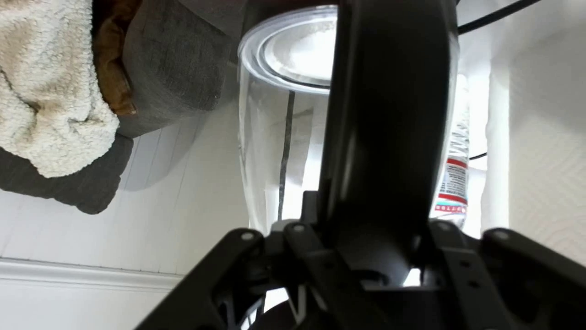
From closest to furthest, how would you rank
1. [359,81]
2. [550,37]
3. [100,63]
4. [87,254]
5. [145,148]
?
[359,81] → [550,37] → [100,63] → [87,254] → [145,148]

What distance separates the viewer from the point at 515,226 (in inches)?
11.27

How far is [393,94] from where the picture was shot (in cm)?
11.4

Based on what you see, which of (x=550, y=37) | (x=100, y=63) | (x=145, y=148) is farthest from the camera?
(x=145, y=148)

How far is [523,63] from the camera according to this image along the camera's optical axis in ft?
0.995

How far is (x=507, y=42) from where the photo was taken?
299mm

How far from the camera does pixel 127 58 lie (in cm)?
81.6

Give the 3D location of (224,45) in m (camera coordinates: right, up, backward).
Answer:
(-0.193, 0.332, -0.906)

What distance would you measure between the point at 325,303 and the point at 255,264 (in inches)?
1.42

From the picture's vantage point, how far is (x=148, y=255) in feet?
4.671

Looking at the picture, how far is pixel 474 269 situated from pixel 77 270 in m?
1.367

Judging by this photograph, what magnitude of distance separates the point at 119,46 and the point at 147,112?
188 mm

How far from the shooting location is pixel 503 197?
0.304 meters

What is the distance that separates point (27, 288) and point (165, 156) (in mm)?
721

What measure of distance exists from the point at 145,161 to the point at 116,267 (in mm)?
463

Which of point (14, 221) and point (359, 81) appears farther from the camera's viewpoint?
point (14, 221)

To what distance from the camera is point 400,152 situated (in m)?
0.117

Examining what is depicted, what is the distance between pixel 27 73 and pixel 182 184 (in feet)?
2.926

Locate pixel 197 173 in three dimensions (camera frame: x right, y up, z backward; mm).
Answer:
(-488, -30, -1664)

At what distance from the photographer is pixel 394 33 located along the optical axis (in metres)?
0.114

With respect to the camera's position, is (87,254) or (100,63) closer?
(100,63)

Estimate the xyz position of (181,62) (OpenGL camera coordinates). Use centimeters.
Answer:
(-28.2, 26.0, -82.7)

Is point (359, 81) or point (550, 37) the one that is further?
point (550, 37)
